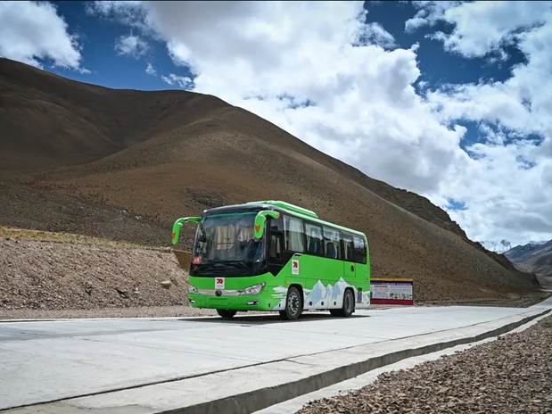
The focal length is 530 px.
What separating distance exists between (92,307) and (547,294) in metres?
71.7

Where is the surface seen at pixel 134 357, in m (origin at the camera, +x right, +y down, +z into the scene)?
(-1.97, 2.08, 7.40)

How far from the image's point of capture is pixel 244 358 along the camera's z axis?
7629 millimetres

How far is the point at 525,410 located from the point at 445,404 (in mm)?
726

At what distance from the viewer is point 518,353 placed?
9387 mm

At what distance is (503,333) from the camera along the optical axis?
1515 cm

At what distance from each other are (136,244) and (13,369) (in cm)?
3571

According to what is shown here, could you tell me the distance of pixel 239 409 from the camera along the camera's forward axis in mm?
5004

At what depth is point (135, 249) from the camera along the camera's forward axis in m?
28.4

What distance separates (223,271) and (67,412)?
11.2m

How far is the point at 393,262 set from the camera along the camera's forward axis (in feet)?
231

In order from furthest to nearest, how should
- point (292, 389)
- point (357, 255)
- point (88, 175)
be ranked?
point (88, 175), point (357, 255), point (292, 389)

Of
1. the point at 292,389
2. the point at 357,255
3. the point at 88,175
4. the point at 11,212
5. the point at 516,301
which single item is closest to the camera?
the point at 292,389

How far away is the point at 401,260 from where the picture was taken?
7280 centimetres

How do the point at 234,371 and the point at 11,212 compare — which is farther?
the point at 11,212

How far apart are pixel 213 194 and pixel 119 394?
63.2 meters

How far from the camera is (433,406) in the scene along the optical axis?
5241mm

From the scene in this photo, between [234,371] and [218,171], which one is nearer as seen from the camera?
[234,371]

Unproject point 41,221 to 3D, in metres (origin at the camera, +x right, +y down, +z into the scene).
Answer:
(-18.08, 1.14, 41.14)

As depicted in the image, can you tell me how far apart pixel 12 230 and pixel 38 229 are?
32.2 ft

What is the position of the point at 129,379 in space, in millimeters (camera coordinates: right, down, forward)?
(-1579, 1864, 5763)

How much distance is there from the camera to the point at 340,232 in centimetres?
2026

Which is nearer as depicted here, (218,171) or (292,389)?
(292,389)
